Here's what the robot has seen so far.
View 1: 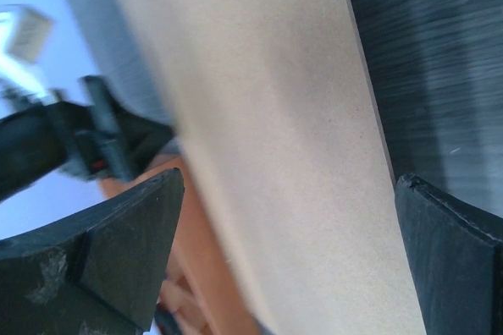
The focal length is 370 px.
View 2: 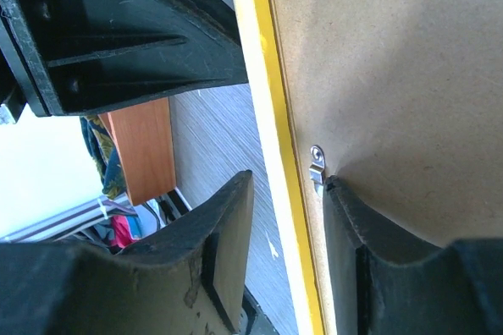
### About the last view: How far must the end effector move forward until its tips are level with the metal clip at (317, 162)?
8 millimeters.

